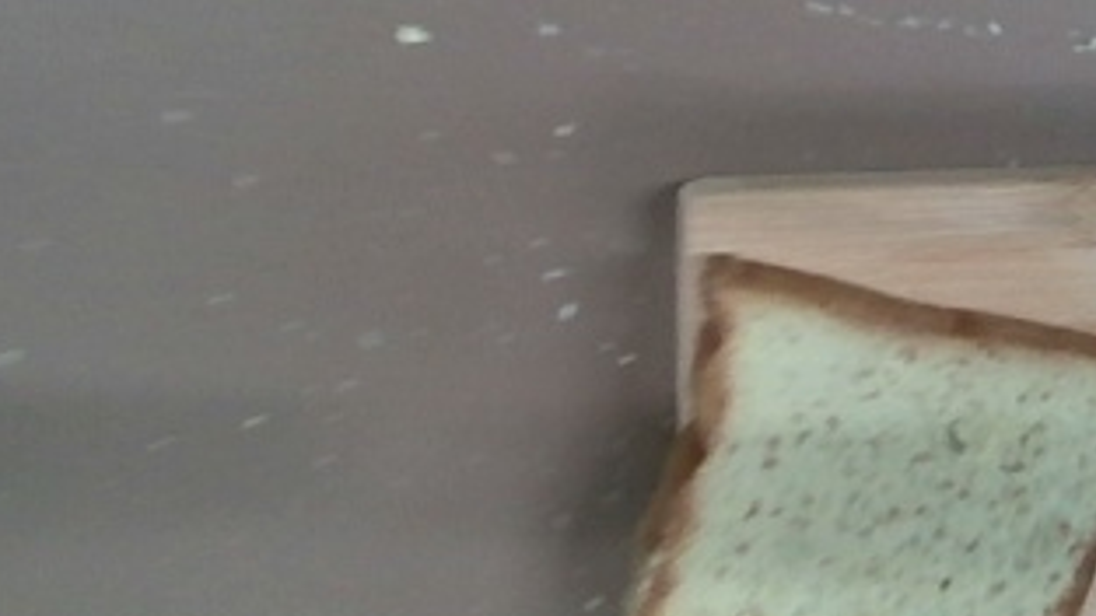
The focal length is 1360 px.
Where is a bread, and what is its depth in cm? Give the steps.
Location: (898, 474)
Edges: (648, 516), (1075, 611)
Apparent size = √((1075 - 648)² + (611 - 516)²) = 437 px
Real size ≈ 10.9 cm
Depth = focal length · real size / apparent size = 1360 · 10.9 / 437 = 33.9 cm
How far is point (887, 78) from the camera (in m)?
0.323
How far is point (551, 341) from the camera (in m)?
0.330
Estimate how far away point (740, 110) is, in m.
0.320
